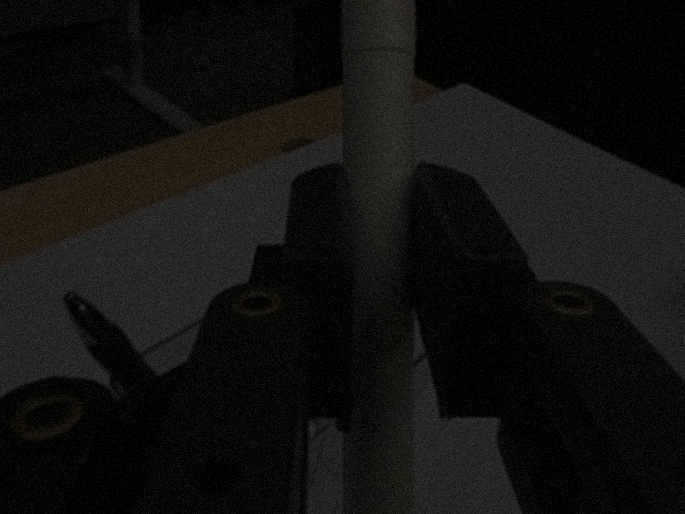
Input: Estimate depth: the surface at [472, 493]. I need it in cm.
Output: 29.1 cm.
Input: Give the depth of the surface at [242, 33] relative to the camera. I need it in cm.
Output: 248.7 cm.
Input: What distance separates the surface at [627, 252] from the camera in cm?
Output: 47.6 cm.
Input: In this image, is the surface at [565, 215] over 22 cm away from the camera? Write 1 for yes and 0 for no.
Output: 1
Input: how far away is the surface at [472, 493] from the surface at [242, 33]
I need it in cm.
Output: 250.3 cm.
